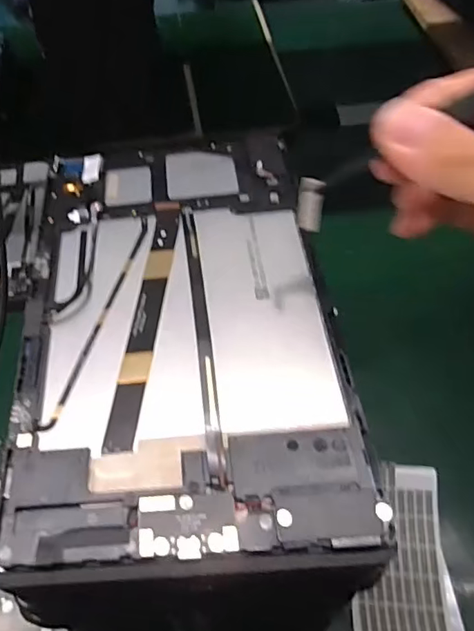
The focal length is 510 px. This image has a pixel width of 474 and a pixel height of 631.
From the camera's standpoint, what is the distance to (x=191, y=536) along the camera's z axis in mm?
186

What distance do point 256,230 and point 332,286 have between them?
9.48 inches

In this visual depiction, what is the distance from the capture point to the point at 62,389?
22.4 cm

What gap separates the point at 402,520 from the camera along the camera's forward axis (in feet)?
1.428

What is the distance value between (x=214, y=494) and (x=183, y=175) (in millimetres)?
191

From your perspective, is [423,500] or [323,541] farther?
[423,500]

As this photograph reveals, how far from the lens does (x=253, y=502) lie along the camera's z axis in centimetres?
19.4

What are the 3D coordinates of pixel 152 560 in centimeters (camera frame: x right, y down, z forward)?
(-3.1, 8.9, 18.3)

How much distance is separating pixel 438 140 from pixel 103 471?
17.4cm

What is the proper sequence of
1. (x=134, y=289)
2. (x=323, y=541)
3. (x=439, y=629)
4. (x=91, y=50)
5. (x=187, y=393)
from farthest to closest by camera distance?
(x=91, y=50) > (x=439, y=629) > (x=134, y=289) > (x=187, y=393) > (x=323, y=541)

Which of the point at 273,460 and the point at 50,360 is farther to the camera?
the point at 50,360

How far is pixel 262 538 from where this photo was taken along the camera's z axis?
188 mm

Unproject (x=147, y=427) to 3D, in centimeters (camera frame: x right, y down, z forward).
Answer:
(-3.9, 4.8, 21.5)

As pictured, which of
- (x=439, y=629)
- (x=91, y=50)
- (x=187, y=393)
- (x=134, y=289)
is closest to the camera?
(x=187, y=393)

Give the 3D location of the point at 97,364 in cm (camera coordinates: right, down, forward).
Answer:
(-6.5, 2.3, 23.2)

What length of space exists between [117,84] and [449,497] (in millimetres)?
635

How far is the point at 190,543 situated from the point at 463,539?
0.345m

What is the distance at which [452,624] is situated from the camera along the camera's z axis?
40.8cm

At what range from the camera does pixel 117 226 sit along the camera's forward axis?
0.283 m

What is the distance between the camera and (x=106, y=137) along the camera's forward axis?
0.729m

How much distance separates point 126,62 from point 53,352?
0.587 meters

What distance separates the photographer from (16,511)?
19.0cm

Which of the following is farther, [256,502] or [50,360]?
[50,360]
